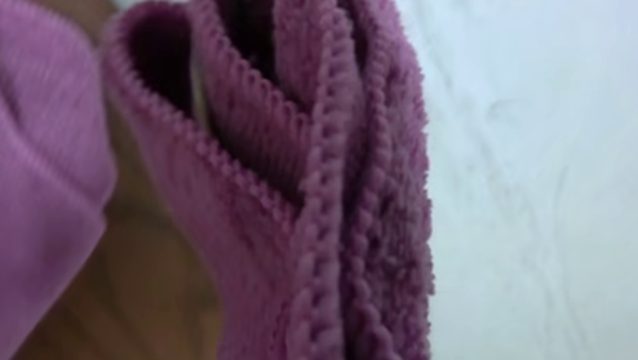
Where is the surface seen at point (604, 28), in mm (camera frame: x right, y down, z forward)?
(143, -76, 215)

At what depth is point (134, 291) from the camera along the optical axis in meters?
0.25

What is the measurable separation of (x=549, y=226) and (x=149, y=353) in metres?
0.28

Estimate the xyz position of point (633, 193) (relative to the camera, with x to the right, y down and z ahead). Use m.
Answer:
(0.201, 0.009, 0.270)

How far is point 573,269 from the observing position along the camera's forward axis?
0.33 meters

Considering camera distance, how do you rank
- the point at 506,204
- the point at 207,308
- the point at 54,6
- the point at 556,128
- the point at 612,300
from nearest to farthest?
the point at 54,6 → the point at 556,128 → the point at 207,308 → the point at 506,204 → the point at 612,300

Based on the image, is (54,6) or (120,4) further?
(120,4)

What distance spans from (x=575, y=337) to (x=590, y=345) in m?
0.02

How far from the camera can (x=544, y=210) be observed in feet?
1.00

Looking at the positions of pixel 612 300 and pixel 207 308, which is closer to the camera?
pixel 207 308

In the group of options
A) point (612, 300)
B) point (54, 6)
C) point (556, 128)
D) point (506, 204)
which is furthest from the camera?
point (612, 300)

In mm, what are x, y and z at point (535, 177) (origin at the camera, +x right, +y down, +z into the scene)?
(145, -2, 289)

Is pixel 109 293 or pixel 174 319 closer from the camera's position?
pixel 109 293

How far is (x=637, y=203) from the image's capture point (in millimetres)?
273

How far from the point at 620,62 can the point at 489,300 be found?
240mm

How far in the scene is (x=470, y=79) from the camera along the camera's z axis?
26.0cm

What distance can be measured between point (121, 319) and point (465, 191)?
0.765 ft

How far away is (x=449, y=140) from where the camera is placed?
29.3cm

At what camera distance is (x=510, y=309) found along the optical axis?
39.1cm

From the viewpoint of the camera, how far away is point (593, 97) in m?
0.24

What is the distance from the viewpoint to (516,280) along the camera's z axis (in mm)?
363

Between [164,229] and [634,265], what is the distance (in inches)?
12.84
